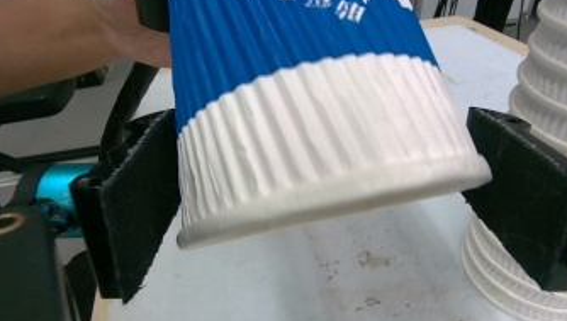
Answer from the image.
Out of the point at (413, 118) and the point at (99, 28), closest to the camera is the point at (413, 118).
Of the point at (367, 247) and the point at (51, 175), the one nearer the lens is the point at (51, 175).
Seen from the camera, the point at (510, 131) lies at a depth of three inches.
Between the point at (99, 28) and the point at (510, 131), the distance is ten inches.
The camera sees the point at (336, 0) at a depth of three inches.
